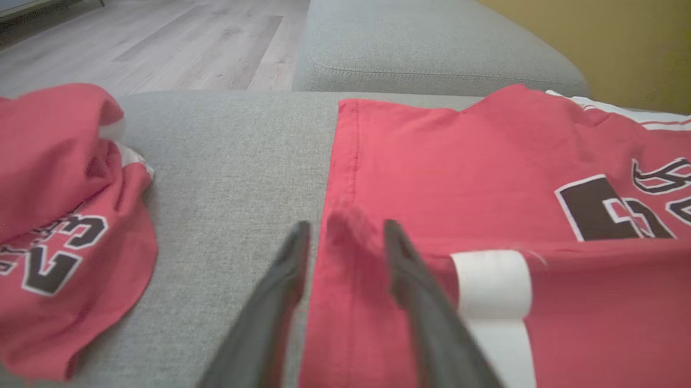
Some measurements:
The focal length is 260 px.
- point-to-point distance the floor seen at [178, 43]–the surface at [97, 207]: 1761 mm.
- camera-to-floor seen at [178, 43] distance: 1409 mm.
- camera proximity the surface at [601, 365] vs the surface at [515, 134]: The surface at [601, 365].
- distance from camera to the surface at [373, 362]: 102 mm.
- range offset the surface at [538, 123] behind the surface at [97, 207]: 70 mm.
